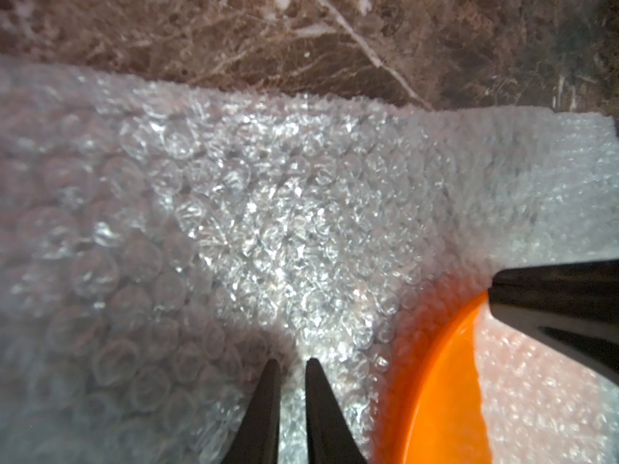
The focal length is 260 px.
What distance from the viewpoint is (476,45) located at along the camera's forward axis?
160mm

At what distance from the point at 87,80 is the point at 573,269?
15.9cm

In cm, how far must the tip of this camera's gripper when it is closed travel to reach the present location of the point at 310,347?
1.3

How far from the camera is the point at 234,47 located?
0.096 m

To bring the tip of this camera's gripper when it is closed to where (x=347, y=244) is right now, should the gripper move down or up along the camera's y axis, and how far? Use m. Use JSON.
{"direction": "up", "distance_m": 0.043}

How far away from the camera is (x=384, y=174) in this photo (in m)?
0.126

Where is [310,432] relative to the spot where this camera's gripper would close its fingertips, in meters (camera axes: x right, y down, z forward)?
(0.007, 0.011, -0.013)

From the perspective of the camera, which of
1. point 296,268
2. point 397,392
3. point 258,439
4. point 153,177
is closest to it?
point 258,439

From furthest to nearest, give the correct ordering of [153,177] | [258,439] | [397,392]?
[397,392]
[153,177]
[258,439]

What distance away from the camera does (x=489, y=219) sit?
6.27 inches

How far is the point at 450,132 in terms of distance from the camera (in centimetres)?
14.7

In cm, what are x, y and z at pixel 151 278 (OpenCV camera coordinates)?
(-5.2, 1.4, 8.2)

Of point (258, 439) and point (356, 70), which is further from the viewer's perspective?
point (356, 70)

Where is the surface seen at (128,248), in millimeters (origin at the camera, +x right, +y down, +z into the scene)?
(-58, 5, 79)

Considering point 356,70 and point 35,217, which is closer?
point 35,217

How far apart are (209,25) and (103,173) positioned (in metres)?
0.063

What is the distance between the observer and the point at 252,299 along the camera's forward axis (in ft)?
0.316

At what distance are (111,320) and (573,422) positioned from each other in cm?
27.8

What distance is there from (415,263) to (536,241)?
0.105m

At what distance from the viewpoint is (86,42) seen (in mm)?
75

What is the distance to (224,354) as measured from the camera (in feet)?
0.301

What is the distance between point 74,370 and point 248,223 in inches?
2.60

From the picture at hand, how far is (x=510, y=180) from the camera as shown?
16.9 cm

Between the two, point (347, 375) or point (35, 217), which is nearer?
point (35, 217)

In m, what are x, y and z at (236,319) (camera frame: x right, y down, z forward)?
(-0.027, 0.030, 0.094)

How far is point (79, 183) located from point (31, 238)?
0.019m

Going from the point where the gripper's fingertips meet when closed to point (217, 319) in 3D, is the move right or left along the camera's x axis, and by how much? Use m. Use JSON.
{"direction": "left", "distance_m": 0.026}
